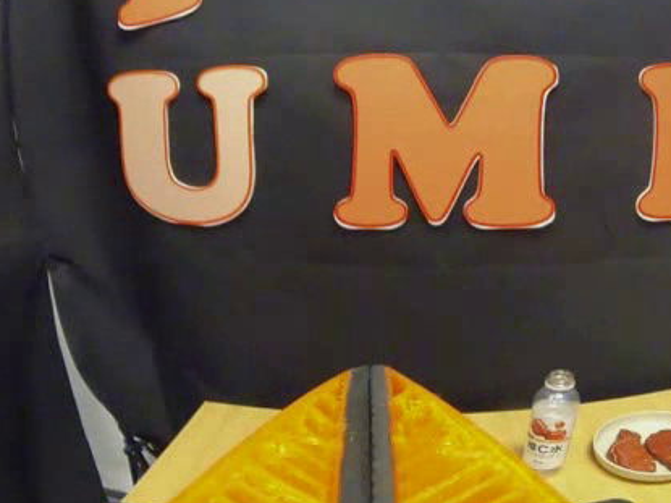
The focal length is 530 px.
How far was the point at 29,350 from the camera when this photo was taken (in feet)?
2.930

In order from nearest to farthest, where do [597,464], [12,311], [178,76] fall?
[597,464]
[178,76]
[12,311]

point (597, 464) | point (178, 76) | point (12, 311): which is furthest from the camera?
point (12, 311)

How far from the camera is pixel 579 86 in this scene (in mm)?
611

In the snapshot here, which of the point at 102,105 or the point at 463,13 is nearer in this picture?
the point at 463,13

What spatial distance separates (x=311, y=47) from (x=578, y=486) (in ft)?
2.307

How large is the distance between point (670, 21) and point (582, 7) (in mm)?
154

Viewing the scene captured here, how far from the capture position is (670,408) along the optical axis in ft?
2.068

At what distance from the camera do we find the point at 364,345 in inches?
28.71

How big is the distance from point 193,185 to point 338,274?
0.786 ft

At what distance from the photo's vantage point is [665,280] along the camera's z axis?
68.0 cm

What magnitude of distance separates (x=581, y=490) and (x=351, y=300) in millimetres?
415

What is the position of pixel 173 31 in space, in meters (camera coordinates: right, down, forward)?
(-0.227, -0.330, 0.620)

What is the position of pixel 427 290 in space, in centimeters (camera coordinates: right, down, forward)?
(12.5, 6.3, 70.1)

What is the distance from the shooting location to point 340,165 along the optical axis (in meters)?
0.660

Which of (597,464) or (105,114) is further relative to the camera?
(105,114)

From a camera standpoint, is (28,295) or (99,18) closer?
(99,18)

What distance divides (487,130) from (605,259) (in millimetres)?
279

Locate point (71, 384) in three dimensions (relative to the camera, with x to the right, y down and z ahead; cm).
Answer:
(-54.8, 34.3, 96.9)

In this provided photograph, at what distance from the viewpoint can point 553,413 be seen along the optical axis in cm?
48.0

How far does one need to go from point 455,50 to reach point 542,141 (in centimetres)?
18.1

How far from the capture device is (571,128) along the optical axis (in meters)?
0.628

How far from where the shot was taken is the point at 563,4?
0.579 meters
